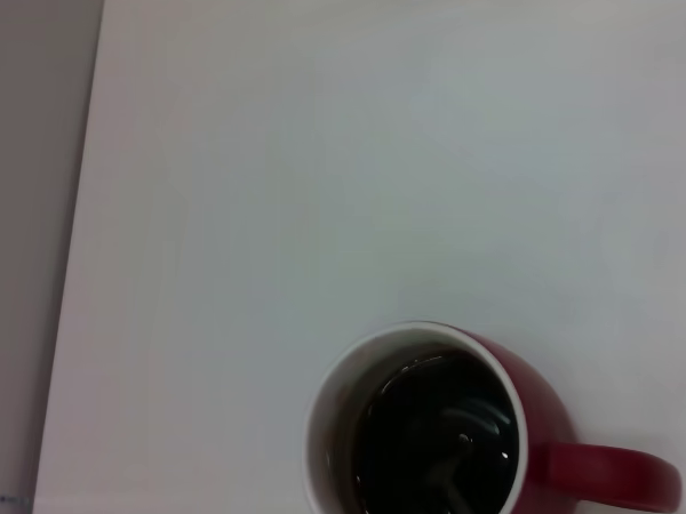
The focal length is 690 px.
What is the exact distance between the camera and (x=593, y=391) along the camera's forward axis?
0.290m

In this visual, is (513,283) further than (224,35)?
No

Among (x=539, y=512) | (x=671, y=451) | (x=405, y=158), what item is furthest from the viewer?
(x=405, y=158)

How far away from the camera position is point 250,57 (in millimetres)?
445

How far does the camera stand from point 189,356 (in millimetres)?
385

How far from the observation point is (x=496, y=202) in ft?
1.107

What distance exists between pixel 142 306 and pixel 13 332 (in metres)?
0.079

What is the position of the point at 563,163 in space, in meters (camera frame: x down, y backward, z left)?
(-0.044, -0.330, -0.103)

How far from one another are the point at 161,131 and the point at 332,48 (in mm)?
126

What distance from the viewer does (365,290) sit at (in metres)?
0.352

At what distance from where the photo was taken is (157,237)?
427mm

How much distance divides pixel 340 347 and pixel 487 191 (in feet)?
0.347

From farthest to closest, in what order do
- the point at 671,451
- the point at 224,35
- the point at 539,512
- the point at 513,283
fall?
the point at 224,35, the point at 513,283, the point at 671,451, the point at 539,512

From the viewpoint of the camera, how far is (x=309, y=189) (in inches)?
15.33

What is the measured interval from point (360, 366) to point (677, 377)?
126mm

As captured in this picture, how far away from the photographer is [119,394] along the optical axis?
39.6 cm

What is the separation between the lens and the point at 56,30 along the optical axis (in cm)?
48.9

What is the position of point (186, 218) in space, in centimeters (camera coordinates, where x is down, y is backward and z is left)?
(-2.3, -42.2, 9.5)

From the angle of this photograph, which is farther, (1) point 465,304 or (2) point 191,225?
(2) point 191,225

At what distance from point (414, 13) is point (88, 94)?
0.820 feet

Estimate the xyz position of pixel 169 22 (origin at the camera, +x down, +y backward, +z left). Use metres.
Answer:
(-0.165, -0.492, 0.122)

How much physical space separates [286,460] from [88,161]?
262mm

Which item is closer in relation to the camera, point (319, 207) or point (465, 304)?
point (465, 304)
